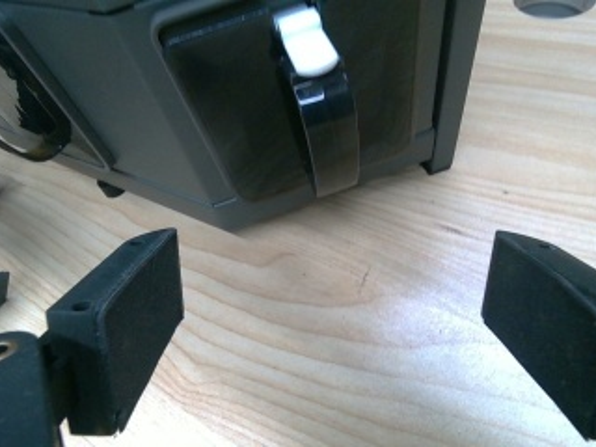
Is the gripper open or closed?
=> Open
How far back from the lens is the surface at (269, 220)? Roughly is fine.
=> 0.22 m
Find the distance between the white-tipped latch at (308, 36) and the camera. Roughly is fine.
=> 0.12 m
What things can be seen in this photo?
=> A dark grey box-like object with a glossy black, white-tipped piece on its front, a light wooden surface, part of a round object at the top right corner, and black gripper fingers.
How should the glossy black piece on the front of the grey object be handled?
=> Gently, without forcing it
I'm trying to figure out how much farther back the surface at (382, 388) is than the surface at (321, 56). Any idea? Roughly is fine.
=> 0.05 m
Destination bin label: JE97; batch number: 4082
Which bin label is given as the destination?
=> JE97
